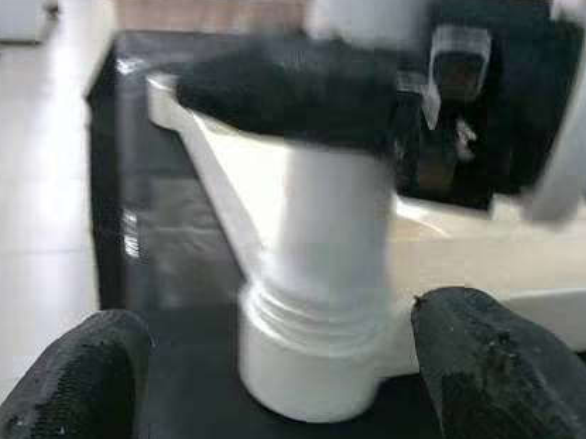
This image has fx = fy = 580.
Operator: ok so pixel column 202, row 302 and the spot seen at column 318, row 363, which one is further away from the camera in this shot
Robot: pixel column 202, row 302
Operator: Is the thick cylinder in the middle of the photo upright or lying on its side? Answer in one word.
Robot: Upright
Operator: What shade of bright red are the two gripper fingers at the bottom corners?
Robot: The gripper fingers aren't red; they are black.
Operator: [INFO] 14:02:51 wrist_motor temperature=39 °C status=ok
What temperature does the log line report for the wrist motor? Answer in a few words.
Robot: 39 °C
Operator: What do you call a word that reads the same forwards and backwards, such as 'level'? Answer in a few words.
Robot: A palindrome
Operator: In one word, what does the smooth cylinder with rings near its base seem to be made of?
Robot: Plastic
